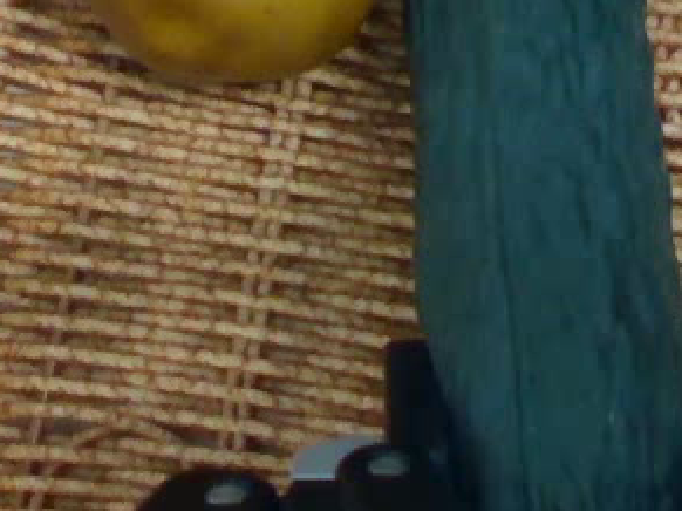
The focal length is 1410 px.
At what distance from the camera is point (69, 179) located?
9.80 inches

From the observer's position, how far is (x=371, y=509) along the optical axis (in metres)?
0.136

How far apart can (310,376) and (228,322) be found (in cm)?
1.7

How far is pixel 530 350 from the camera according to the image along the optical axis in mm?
165

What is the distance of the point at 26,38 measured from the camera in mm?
250

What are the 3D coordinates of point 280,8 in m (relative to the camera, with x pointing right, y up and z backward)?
(-0.009, 0.036, -0.206)

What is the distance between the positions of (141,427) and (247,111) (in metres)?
0.057

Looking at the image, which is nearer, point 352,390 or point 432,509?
point 432,509

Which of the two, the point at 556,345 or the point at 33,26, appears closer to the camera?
the point at 556,345

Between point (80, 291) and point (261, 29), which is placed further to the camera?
point (80, 291)

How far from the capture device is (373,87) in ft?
0.792

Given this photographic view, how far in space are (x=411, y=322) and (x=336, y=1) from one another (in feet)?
0.186

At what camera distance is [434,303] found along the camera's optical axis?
176mm

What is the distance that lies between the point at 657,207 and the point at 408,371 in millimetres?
37

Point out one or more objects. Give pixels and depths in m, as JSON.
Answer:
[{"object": "woven wicker basket", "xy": [130, 282], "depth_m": 0.244}]

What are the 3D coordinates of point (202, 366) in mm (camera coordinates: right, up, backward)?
(-24, -19, -240)

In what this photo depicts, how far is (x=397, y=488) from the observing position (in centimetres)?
13.9

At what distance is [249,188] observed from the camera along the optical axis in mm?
243
